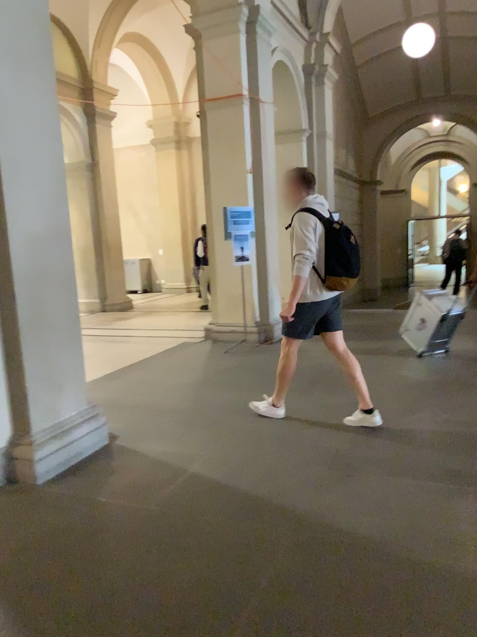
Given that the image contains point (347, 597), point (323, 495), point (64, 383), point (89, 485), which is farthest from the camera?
point (64, 383)

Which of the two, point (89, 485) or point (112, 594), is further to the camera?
point (89, 485)

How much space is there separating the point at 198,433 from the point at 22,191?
2.03 m

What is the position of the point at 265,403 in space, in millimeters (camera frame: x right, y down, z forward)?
(211, 691, 4223)

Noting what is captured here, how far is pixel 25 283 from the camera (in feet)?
10.5

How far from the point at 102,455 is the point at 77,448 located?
190 mm

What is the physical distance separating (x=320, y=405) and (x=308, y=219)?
5.23 ft

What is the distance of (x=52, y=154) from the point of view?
3334 mm

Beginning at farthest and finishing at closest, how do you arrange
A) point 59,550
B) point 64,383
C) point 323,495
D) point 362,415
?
point 362,415 > point 64,383 > point 323,495 > point 59,550

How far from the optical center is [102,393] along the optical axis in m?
4.90

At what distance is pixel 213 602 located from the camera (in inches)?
81.5

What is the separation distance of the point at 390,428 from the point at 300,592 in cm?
190

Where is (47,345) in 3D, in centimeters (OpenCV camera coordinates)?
(-124, 19, 341)

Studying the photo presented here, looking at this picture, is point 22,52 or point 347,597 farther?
point 22,52

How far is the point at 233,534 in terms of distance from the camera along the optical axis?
2.54 m

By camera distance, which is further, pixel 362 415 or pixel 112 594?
pixel 362 415

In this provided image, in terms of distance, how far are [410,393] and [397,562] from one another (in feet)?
8.02

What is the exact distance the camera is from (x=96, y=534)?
102 inches

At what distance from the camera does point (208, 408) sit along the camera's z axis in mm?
4449

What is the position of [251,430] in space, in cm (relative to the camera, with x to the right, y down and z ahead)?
(8, 84, 390)

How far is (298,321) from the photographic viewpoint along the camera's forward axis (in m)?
3.91

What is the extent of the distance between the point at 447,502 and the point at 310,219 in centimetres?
200

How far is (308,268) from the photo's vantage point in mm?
3740
